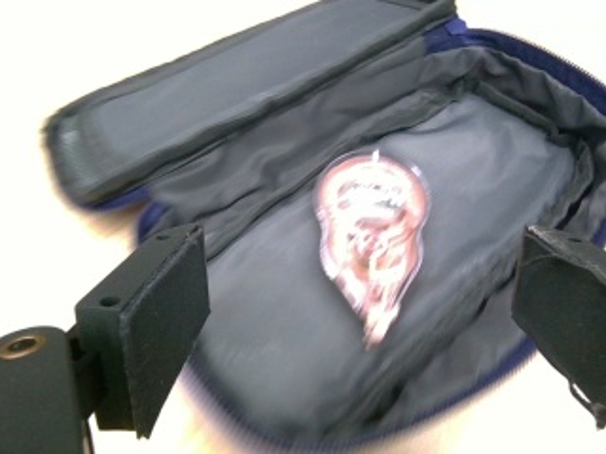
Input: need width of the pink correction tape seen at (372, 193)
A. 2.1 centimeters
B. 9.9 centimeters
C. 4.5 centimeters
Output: C. 4.5 centimeters
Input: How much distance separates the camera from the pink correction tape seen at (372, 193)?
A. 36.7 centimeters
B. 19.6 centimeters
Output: B. 19.6 centimeters
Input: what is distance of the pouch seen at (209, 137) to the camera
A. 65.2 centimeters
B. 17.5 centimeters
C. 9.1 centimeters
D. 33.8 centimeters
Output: B. 17.5 centimeters
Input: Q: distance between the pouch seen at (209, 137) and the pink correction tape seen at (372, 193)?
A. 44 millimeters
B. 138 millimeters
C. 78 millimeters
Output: C. 78 millimeters
